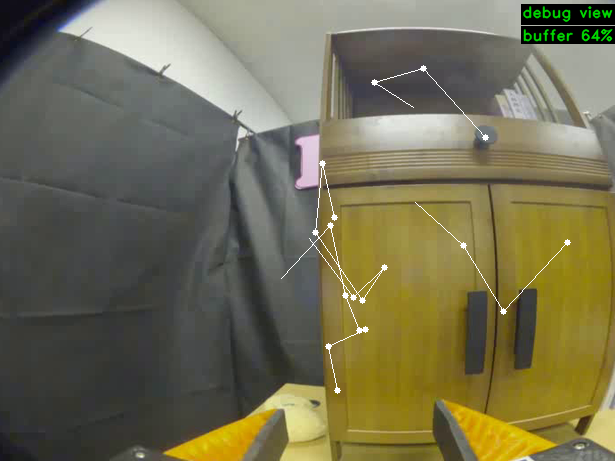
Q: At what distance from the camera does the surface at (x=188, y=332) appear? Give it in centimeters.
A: ~136.6 centimeters
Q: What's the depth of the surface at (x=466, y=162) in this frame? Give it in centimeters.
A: ~55.3 centimeters
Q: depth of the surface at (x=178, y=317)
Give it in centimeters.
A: ~133.8 centimeters
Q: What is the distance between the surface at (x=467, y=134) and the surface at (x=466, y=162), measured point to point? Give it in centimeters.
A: ~9.2 centimeters
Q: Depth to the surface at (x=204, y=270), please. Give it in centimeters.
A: ~159.9 centimeters
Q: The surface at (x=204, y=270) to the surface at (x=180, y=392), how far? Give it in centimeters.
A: ~80.9 centimeters
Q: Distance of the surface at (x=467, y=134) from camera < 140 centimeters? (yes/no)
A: Yes
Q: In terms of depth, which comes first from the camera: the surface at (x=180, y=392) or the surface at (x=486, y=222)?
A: The surface at (x=486, y=222)
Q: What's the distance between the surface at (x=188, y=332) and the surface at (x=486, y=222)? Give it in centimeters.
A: ~148.5 centimeters
